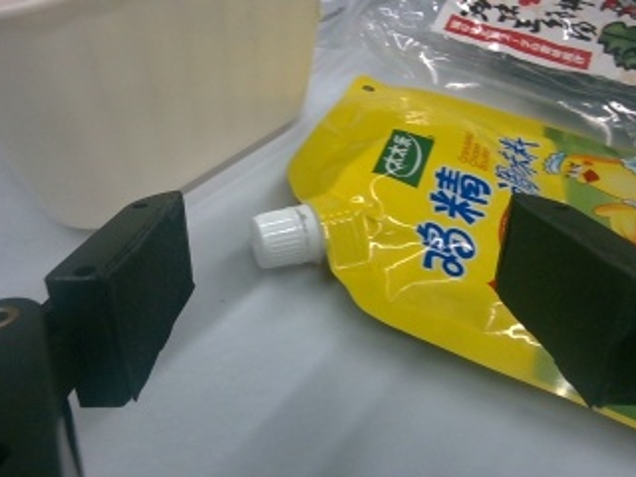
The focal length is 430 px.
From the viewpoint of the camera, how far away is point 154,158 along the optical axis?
0.155m

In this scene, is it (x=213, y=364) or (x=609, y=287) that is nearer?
(x=609, y=287)

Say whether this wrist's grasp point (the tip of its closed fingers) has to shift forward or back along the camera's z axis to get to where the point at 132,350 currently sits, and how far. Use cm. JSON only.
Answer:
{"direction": "back", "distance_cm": 3.2}

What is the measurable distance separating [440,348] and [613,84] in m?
0.177

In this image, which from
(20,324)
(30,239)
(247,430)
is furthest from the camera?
(30,239)

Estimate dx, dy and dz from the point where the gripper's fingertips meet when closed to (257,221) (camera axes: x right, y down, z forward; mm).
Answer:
(-26, -1, 41)

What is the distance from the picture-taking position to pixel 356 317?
0.501ft

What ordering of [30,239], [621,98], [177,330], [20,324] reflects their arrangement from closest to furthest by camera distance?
[20,324] → [177,330] → [30,239] → [621,98]

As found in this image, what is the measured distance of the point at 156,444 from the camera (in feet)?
0.398

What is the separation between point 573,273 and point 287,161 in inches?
5.62

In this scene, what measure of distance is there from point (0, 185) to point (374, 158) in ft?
0.520

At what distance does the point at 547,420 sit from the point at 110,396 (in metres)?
0.126

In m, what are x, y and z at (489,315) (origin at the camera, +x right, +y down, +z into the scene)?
(0.055, 0.025, 0.138)

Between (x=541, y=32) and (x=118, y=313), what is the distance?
0.264 metres

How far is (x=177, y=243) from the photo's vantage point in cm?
9.9

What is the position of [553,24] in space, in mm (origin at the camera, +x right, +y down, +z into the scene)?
(134, -121, 243)

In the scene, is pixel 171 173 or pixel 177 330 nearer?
pixel 177 330

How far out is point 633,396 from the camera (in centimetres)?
7.4

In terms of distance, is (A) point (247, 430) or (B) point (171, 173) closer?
(A) point (247, 430)

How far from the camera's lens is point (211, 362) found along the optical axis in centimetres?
13.7

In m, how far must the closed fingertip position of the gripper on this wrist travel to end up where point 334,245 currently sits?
0.045

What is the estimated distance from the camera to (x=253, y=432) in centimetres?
12.5

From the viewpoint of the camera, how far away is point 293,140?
0.694 feet

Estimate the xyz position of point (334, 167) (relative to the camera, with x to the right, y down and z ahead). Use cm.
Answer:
(0.7, -2.9, 17.6)

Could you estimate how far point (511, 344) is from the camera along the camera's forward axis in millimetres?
135

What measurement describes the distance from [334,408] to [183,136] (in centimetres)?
10.8

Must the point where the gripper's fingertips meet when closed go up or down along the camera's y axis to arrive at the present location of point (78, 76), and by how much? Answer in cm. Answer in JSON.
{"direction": "up", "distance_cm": 3.9}
